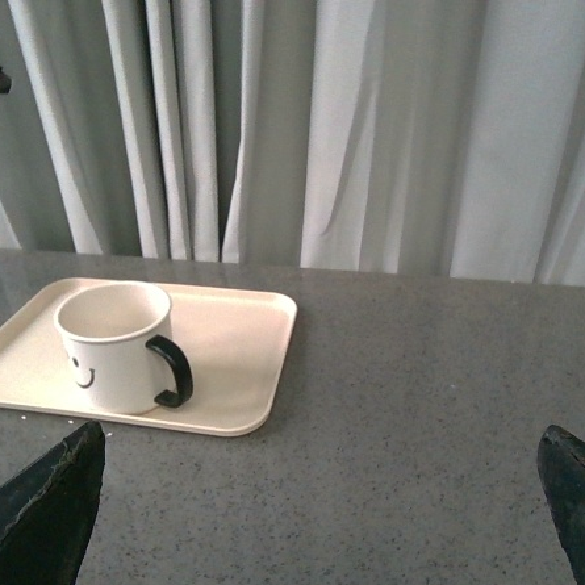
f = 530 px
1. How far is the mug from where the fingertips are?
1) 20.9 centimetres 2) 33.0 centimetres
2)
2. From the fingertips, how far forward (along the gripper axis) is the plate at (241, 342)?
1) 38.6 centimetres 2) 19.3 centimetres
1)
3. How far is the plate displaced sideways from the gripper fingers?
1) 4.9 centimetres right 2) 4.9 centimetres left
2)
